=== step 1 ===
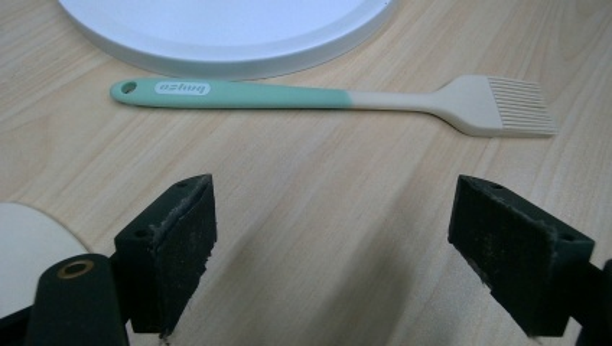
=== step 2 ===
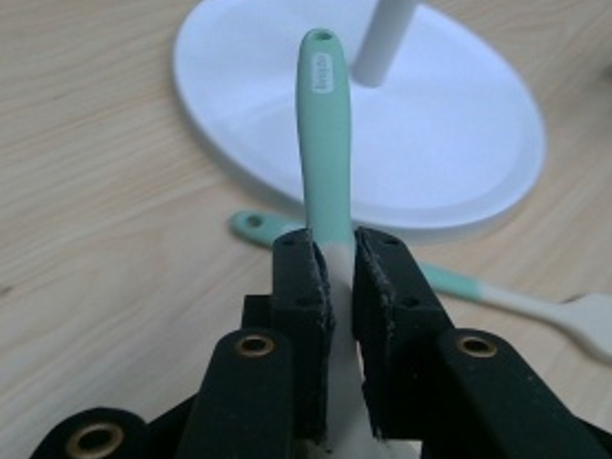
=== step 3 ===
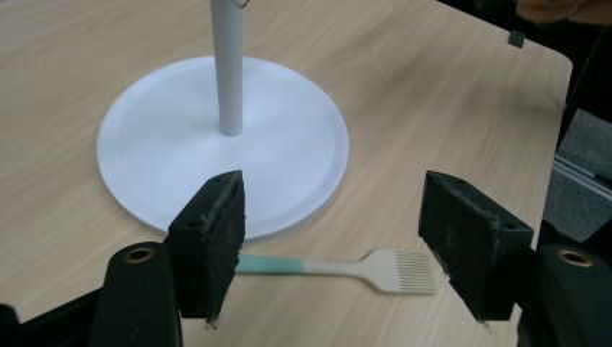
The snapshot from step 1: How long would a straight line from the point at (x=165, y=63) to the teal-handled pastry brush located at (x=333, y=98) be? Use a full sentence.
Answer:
From the point at (x=165, y=63) to the teal-handled pastry brush located at (x=333, y=98) it is 80 mm.
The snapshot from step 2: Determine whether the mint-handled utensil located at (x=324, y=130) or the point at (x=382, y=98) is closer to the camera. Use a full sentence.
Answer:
Between the mint-handled utensil located at (x=324, y=130) and the point at (x=382, y=98), the lens is nearest to the mint-handled utensil located at (x=324, y=130).
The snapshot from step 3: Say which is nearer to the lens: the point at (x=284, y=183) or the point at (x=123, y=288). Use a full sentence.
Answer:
In the comparison between the point at (x=284, y=183) and the point at (x=123, y=288), the closer to the camera is the point at (x=123, y=288).
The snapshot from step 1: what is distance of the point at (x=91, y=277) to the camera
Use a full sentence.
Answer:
From where the picture was taken, the point at (x=91, y=277) is about 59 mm away.
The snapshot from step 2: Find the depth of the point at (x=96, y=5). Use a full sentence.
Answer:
The estimated depth of the point at (x=96, y=5) from the camera is 275 mm.
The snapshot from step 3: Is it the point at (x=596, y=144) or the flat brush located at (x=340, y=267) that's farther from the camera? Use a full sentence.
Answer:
Between the point at (x=596, y=144) and the flat brush located at (x=340, y=267), the more distant from the lens is the point at (x=596, y=144).
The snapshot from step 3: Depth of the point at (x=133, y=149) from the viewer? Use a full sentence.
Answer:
Along the camera's viewing axis, the point at (x=133, y=149) is 248 mm out.
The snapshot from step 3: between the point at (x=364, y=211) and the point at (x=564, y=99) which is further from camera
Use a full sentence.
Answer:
Between the point at (x=364, y=211) and the point at (x=564, y=99), the greater distance from the camera belongs to the point at (x=564, y=99).
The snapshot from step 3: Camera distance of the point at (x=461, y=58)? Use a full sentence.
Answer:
The camera is separated from the point at (x=461, y=58) by 415 mm.
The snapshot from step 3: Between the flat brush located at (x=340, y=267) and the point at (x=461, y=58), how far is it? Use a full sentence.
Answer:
As the crow flies, the point at (x=461, y=58) to the flat brush located at (x=340, y=267) is 346 mm.
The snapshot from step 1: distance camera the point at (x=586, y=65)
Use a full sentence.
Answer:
The distance between the lens and the point at (x=586, y=65) is 167 mm.
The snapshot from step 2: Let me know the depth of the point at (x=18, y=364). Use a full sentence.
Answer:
The point at (x=18, y=364) appears at a camera distance of 155 mm.
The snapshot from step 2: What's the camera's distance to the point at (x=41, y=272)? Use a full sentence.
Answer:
Looking through the camera, the point at (x=41, y=272) is about 175 mm away.
